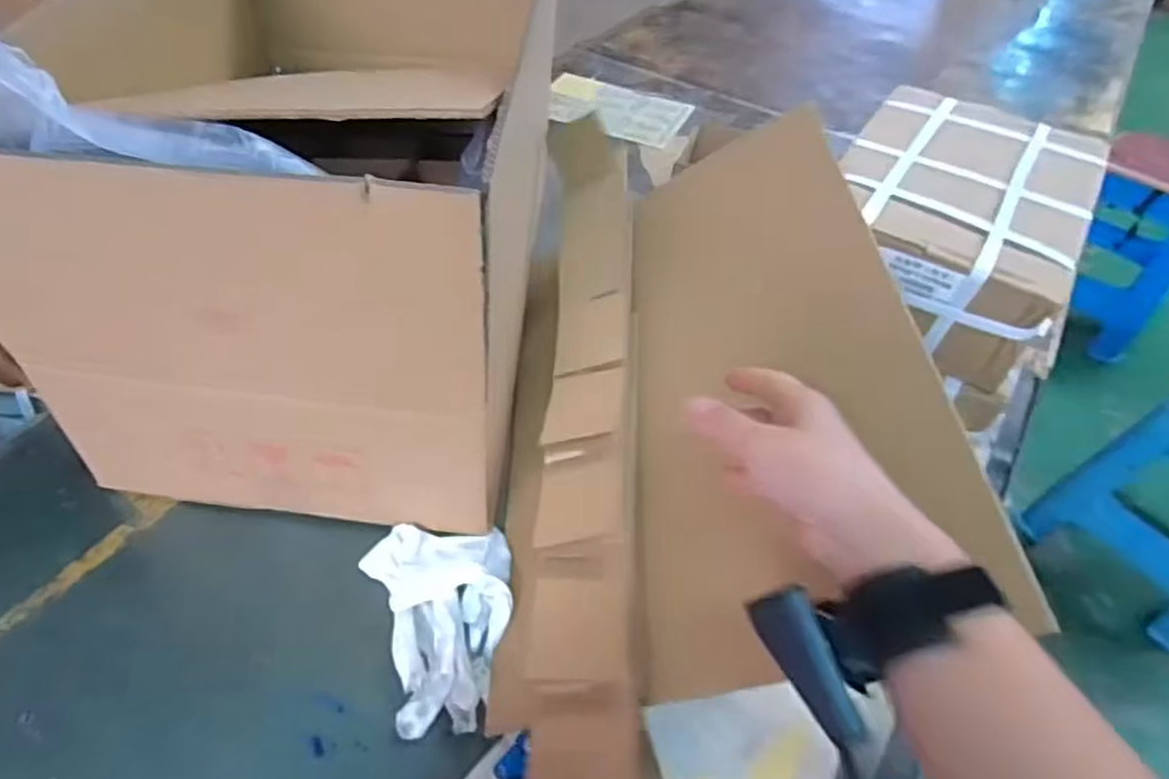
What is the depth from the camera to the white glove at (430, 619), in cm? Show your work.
Edges: (410, 524), (410, 741)
Actual size across the line of sight ≈ 18.3 cm
Apparent size = 741 - 524 = 217 px
Focal length ≈ 720 px
Depth = focal length · actual size / apparent size = 720 · 18.3 / 217 = 60.7 cm
